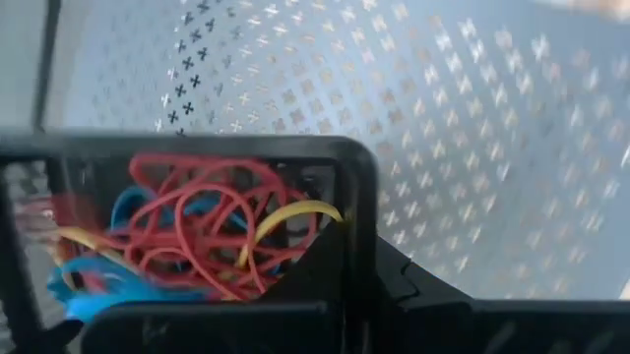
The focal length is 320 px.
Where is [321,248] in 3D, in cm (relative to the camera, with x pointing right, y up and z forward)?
(0.1, -1.8, 8.2)

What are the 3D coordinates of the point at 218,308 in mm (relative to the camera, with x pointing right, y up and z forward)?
(-11, -14, 35)

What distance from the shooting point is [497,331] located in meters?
0.04

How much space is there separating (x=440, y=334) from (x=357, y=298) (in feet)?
0.12

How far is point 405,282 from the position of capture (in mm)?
64

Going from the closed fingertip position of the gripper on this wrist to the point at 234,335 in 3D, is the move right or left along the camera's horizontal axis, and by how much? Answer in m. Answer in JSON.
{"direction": "left", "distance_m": 0.019}

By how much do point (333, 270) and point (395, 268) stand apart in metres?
0.01

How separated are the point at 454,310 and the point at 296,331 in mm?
20

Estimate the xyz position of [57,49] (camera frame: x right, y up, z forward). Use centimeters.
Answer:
(-28.2, 14.2, 34.2)

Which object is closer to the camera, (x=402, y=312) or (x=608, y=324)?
(x=608, y=324)

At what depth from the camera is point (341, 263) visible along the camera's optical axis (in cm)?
7.5

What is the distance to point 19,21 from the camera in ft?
1.17

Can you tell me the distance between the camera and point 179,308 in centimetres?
3.4

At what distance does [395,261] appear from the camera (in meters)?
0.07

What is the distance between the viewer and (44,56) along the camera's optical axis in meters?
0.35

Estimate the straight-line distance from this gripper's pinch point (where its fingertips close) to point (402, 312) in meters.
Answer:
0.06

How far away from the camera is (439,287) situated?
6.3 cm

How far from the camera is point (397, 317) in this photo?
0.189ft

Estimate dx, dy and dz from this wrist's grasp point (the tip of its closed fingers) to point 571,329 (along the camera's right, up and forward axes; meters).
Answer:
(0.019, 0.002, -0.074)
